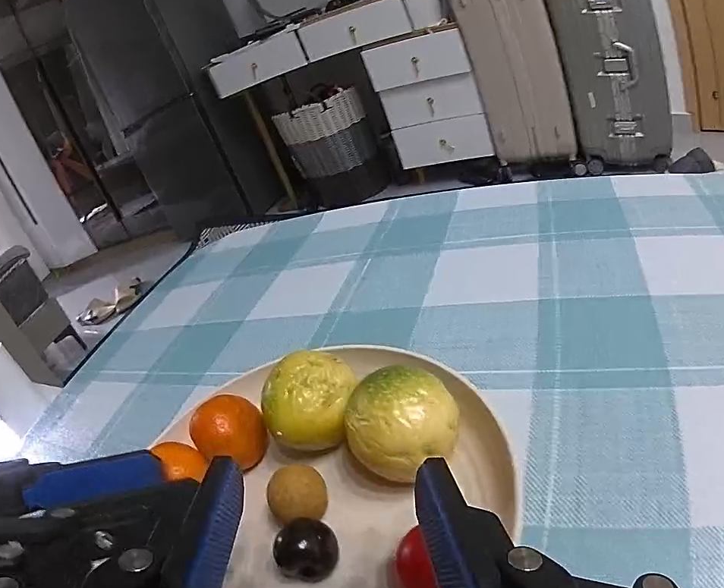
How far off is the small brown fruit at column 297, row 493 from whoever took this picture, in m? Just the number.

0.184

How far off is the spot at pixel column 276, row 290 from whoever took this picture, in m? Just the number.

0.412

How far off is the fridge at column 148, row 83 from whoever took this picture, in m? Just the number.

1.865

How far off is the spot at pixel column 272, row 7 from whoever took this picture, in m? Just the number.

1.903

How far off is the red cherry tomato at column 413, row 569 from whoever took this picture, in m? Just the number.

0.138

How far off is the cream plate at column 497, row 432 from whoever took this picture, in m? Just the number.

0.180

